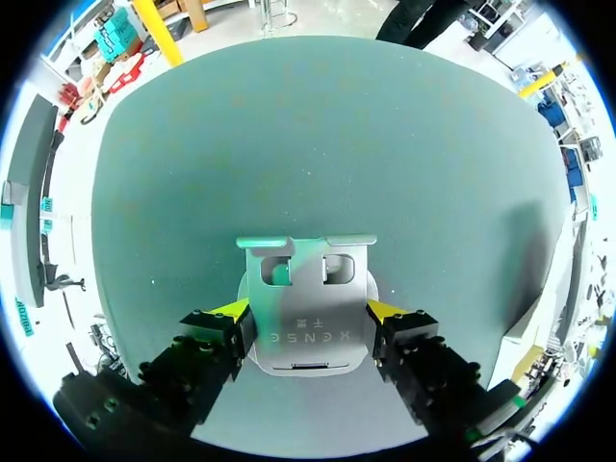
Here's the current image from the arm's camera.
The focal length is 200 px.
<question>Which is nearer in depth, the flat silver metal phone stand at (306, 288) or pixel (168, 231)?</question>
<answer>The flat silver metal phone stand at (306, 288)</answer>
<question>What is the depth value of pixel (169, 190)?</question>
<answer>Roughly 144 mm</answer>
<question>For this image, determine the depth of pixel (265, 247).</question>
<answer>Roughly 93 mm</answer>
<question>Distance of pixel (318, 397) from the lens?</question>
<answer>Roughly 141 mm</answer>
<question>what is distance between the flat silver metal phone stand at (306, 288) and pixel (213, 297)</question>
<answer>Roughly 93 mm</answer>
<question>Estimate the camera's range to pixel (288, 148).</question>
<answer>Roughly 153 mm</answer>
<question>How far does the camera sit from pixel (213, 297)?</question>
<answer>Roughly 141 mm</answer>
